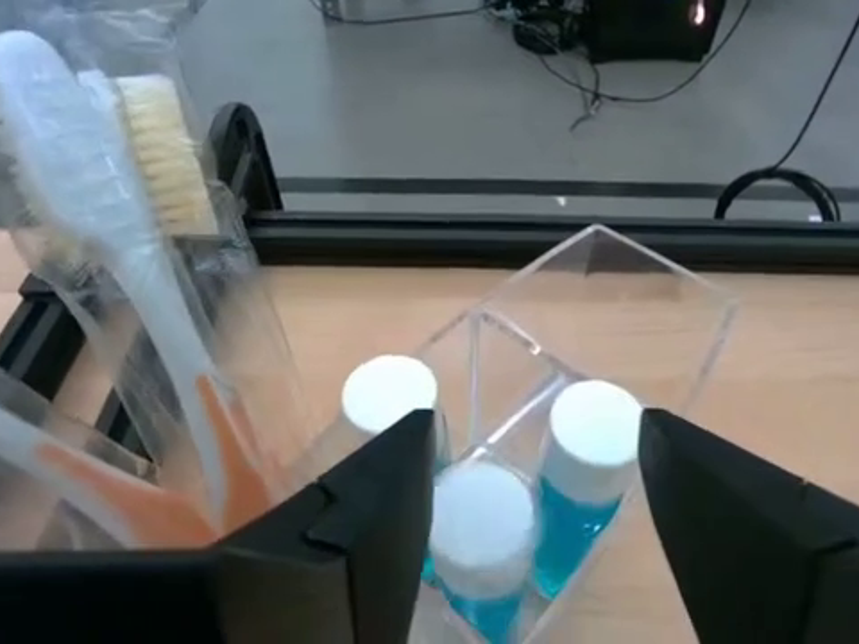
left-right and up-down from the gripper's centerline to the teal tubes at 593,469 ... right: 14mm, then down: 18mm
the teal tubes at 593,469 z-depth ... 129mm
